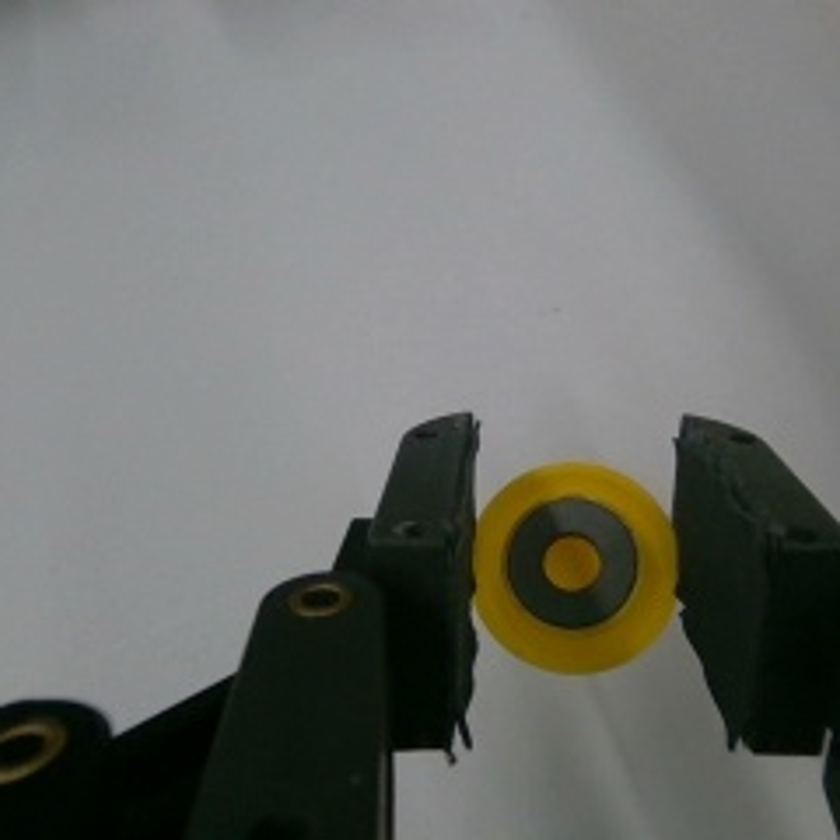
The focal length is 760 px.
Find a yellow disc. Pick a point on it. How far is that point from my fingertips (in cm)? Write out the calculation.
Where the fingertips would meet: pixel (559, 464), depth ≈ 11.2 cm
Yellow disc: pixel (589, 649), depth ≈ 8.5 cm
Ahead = object depth - fingertip depth = 8.5 - 11.2 = -2.7 cm
Right of the fingertips ≈ 0.1 cm
Down from the fingertips ≈ 1.9 cm
Distance = √(ahead² + right² + down²) = √((-2.7)² + 0.1² + 1.9²) = 3.3 cm
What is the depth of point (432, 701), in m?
0.075
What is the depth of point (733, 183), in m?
0.198
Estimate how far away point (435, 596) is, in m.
0.073
